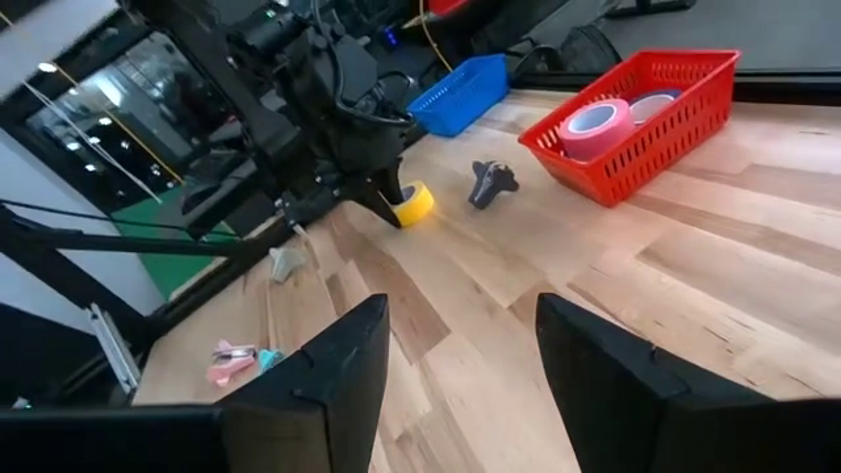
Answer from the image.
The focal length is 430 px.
Question: A box must be placed so both the yellow tape roll seen at (410, 212) and the pink tape roll seen at (597, 126) are to its right in the image. Which one should it sit just beside, the pink tape roll seen at (597, 126) or the yellow tape roll seen at (410, 212)? Return JSON.
Answer: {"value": "the yellow tape roll"}

Question: If this shot were printed on clear film and looked at from the front, would the yellow tape roll seen at (410, 212) appear on the left or right of the pink tape roll seen at (597, 126)? Return JSON.
Answer: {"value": "left"}

Question: With pixel rows counted downward from the top edge, which has the larger row number, the pink tape roll seen at (597, 126) or the yellow tape roll seen at (410, 212)? Return JSON.
Answer: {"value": "the yellow tape roll"}

